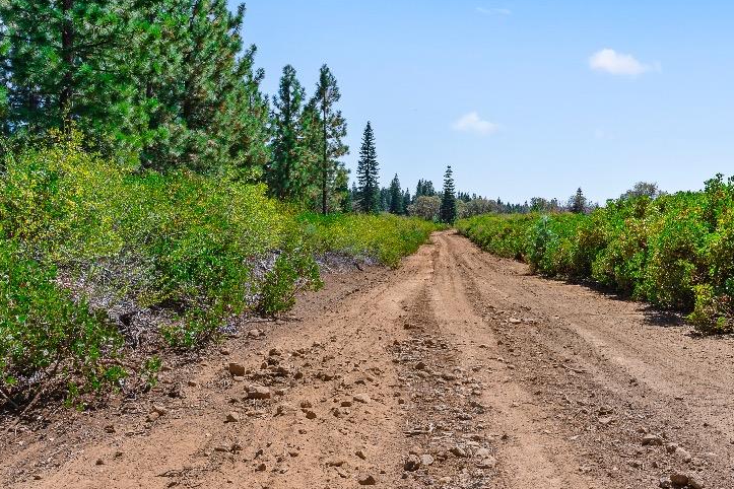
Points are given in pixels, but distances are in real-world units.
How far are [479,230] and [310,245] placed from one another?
30.7m

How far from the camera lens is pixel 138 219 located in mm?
8610

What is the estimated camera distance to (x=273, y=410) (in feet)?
17.0

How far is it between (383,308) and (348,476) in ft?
23.5

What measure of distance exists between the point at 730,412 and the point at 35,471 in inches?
184

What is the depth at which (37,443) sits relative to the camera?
504cm

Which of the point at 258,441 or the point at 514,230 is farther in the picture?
the point at 514,230

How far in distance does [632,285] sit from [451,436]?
10.4 meters

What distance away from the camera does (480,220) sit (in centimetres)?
5289

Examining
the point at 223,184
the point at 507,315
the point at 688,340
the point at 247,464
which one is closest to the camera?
the point at 247,464

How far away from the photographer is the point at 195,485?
12.9ft

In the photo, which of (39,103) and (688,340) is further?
(39,103)

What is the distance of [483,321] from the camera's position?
31.4 feet

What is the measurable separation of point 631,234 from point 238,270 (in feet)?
26.7

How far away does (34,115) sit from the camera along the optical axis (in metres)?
14.2

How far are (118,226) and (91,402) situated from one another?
130 inches

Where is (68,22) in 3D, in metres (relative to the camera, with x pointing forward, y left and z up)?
(13.73, 5.45, 4.27)

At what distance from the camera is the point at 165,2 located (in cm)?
1504

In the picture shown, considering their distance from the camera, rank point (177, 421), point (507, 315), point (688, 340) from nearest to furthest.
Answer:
point (177, 421)
point (688, 340)
point (507, 315)

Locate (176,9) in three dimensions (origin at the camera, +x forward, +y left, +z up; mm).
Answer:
(20099, 5241, 6842)

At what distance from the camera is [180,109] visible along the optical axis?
22.8 metres

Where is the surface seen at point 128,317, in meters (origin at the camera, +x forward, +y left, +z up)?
(8.03, 2.51, -0.77)

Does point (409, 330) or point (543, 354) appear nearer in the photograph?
point (543, 354)
